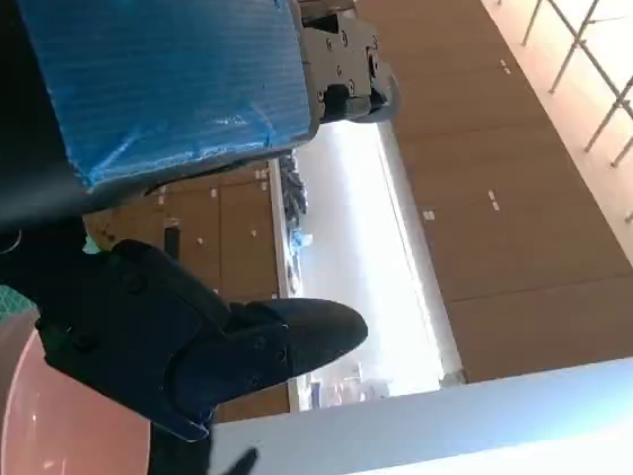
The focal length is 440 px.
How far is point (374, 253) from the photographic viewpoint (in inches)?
87.74

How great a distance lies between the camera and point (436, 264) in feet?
5.854

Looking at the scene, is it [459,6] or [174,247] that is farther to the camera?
[459,6]

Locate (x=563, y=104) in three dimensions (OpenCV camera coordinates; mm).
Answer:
(1568, -844, 2769)

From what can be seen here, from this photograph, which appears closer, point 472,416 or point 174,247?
point 472,416

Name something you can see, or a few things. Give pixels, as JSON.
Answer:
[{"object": "bowl", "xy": [45, 445]}]

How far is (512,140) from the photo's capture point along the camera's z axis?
81.68 inches

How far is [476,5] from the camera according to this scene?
261.6 centimetres

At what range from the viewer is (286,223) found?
2.082 meters

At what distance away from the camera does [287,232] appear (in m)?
2.047

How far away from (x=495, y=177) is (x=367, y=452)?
143.5 cm

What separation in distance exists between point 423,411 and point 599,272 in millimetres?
1137

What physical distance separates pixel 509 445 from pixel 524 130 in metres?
1.612

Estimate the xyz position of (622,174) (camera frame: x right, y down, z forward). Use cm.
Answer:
(172.7, -35.7, 245.0)

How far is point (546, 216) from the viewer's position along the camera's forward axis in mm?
1850

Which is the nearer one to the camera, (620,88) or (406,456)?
(406,456)

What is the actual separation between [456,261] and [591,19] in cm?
223.3

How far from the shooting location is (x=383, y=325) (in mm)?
2027
